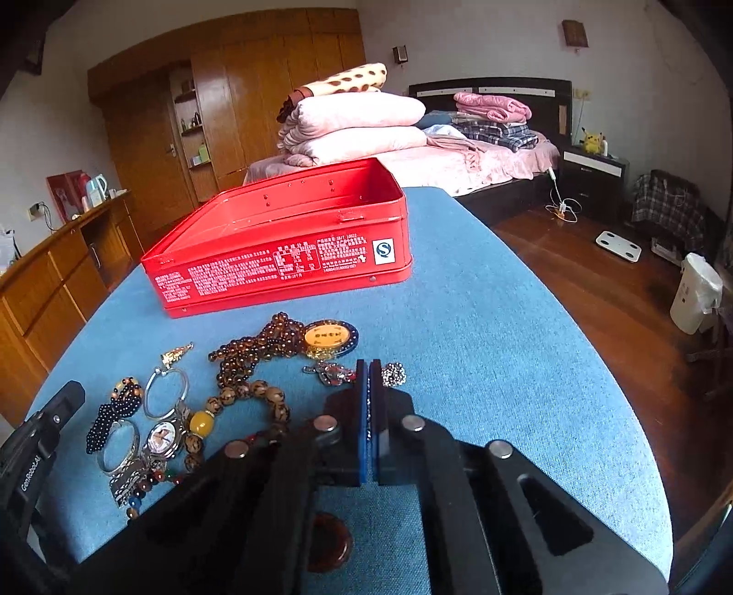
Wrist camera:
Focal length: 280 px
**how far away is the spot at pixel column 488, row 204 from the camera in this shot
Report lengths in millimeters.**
About 1344 mm.

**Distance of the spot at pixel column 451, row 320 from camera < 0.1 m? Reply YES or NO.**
NO.

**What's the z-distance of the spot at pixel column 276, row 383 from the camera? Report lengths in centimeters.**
About 15.9 cm.

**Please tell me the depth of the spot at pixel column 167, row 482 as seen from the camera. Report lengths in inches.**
About 4.1 in.

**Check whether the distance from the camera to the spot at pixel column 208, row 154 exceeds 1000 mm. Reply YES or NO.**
YES.

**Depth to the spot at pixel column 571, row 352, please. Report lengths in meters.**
About 0.142 m.

